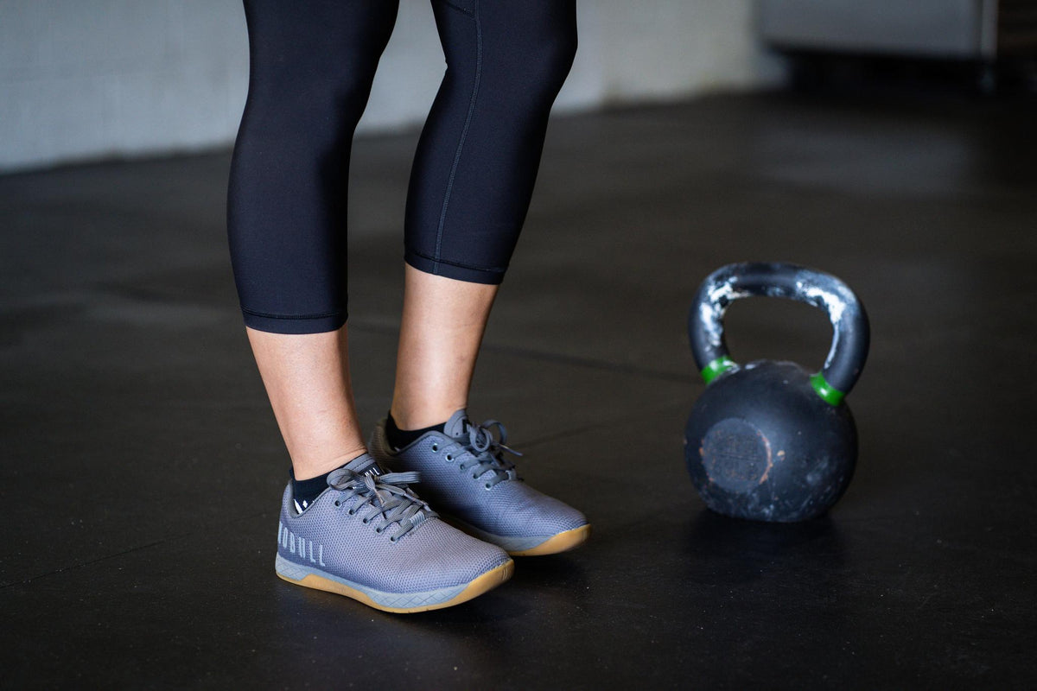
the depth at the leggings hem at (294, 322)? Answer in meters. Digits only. 1.952
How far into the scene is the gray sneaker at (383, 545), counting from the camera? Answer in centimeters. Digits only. 198.2
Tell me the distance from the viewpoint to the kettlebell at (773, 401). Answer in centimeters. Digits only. 223.2
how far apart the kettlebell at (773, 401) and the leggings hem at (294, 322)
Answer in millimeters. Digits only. 581
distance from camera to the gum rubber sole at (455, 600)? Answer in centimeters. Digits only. 194.5
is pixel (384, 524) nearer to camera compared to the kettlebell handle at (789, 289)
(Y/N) Y
